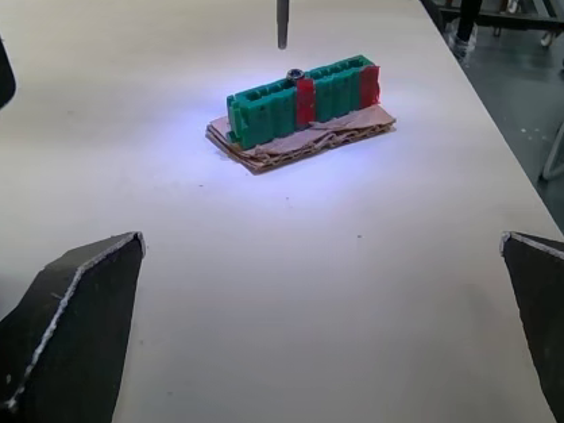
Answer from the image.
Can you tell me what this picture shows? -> A green block with red bands rests on a piece of cardboard on a pale tabletop, with dark gripper jaws at the edges of the view.
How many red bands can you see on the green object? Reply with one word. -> Two
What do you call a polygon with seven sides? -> A polygon with seven sides is called a heptagon.
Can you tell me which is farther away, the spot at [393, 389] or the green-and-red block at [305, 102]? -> green-and-red block at [305, 102]
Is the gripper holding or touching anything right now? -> No, the gripper's jaws are open and aren't holding anything.
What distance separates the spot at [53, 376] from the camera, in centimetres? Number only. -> 6.3
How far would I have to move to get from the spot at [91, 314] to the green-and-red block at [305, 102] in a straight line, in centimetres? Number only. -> 10.1
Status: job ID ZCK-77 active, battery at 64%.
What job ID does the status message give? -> The job ID is ZCK-77.
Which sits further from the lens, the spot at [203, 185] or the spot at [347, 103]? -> spot at [347, 103]
